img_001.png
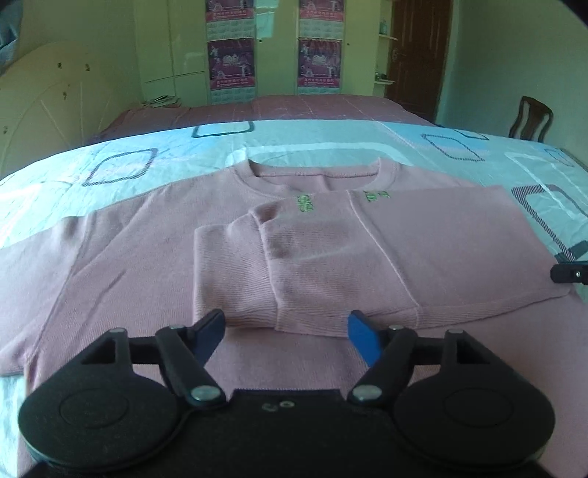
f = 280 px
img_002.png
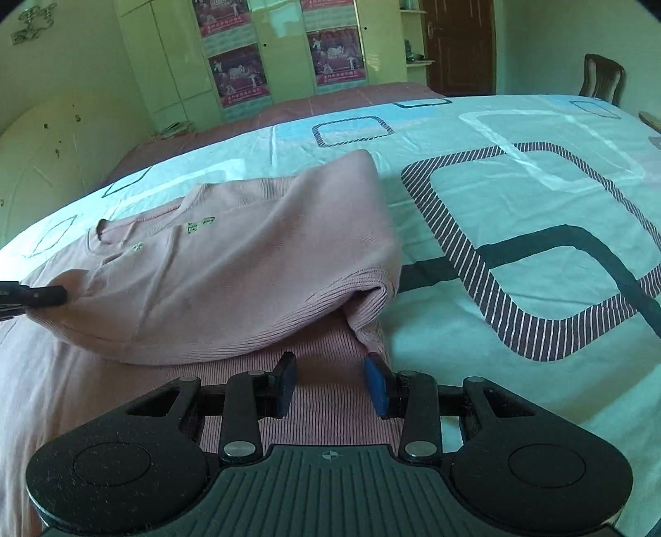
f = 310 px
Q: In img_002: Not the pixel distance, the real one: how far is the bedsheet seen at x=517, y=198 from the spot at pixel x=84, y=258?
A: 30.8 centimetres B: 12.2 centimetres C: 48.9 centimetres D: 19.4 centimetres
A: C
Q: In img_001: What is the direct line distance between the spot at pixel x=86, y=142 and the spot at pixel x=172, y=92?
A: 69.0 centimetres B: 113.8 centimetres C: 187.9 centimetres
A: B
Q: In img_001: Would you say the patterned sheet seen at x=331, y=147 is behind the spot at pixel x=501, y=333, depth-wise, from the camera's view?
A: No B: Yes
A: B
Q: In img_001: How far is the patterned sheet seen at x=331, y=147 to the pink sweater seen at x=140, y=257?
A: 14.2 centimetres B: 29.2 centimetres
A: B
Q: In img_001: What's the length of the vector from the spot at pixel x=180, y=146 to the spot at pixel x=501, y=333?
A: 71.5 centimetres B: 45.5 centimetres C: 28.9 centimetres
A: B
